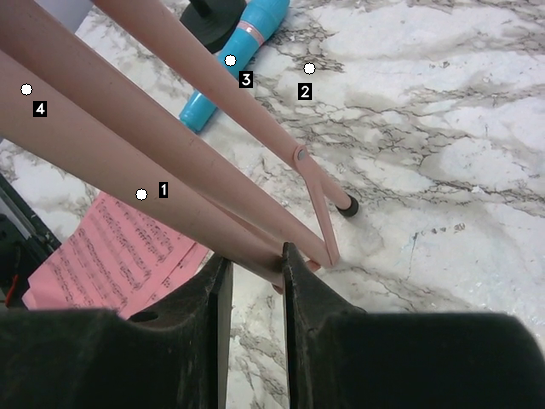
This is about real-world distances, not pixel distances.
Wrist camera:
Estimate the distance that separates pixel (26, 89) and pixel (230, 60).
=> Best guess: 367 mm.
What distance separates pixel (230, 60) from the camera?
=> Depth: 405 mm.
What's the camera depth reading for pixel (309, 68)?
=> 393 mm, roughly.
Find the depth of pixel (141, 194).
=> Somewhere near 96 mm.
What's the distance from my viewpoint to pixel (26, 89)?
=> Roughly 71 mm from the viewpoint.
